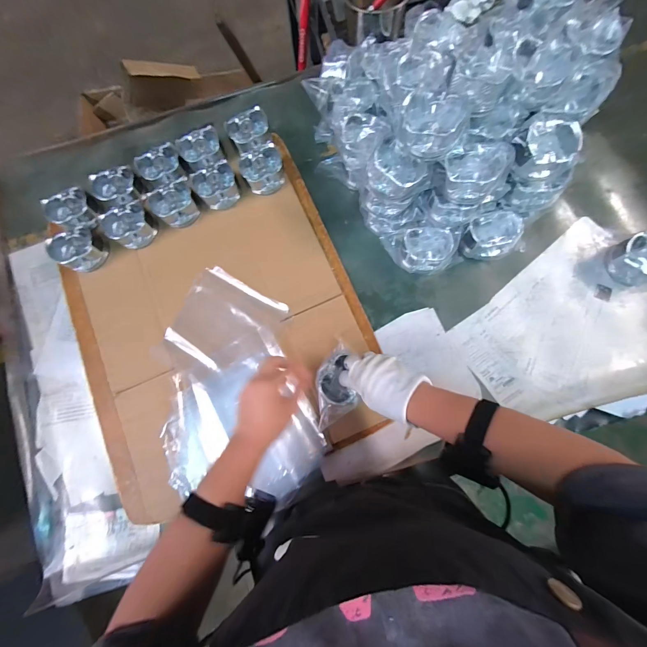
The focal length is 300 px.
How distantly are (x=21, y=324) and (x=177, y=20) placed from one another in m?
1.72

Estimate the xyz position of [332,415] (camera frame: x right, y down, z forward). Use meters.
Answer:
(0.015, 0.149, 0.484)

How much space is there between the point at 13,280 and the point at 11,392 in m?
0.22

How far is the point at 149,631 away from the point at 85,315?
50.5cm

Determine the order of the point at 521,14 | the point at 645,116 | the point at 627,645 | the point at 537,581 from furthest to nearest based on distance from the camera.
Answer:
the point at 645,116
the point at 521,14
the point at 537,581
the point at 627,645

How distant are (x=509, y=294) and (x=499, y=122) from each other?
0.904 feet

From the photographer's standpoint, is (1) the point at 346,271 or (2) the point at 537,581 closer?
(2) the point at 537,581

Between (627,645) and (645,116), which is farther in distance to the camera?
(645,116)

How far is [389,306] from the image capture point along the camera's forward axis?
21.72 inches

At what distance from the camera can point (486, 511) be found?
112.5 centimetres

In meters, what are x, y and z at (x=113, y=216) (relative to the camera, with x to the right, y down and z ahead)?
(-0.394, -0.200, 0.558)

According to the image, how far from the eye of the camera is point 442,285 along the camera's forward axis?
1.775ft

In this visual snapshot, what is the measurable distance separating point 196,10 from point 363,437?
2067 mm

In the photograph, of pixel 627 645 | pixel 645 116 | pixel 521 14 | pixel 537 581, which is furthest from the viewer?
pixel 645 116

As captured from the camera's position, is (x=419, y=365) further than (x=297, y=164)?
No

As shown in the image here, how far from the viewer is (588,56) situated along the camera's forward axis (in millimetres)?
456

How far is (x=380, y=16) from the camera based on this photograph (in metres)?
0.58

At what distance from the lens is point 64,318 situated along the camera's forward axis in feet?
1.89

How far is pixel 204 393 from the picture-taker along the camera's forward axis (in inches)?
20.43

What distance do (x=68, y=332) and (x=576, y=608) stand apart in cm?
76.0

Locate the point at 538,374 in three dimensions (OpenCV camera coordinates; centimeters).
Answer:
(36.8, 8.8, 50.9)

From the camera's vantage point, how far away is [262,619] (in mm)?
172

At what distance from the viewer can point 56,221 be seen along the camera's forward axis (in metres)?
0.56
